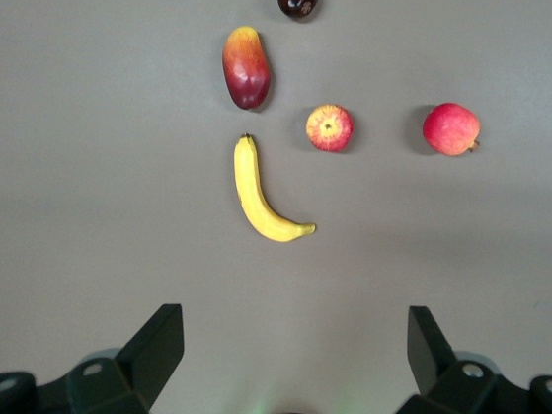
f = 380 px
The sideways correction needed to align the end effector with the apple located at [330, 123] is 2.6 cm to the right.
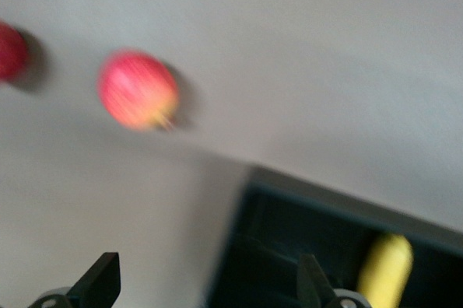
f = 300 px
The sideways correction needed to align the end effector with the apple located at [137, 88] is 7.7 cm to the left.
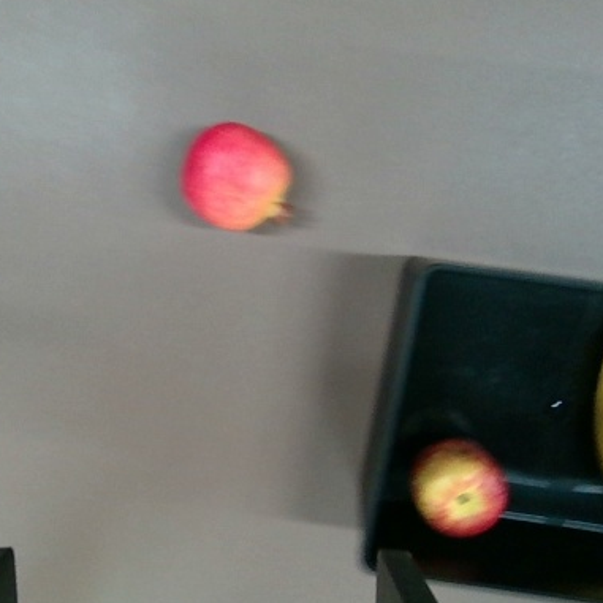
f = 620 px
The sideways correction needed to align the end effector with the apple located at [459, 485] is 18.7 cm to the right.
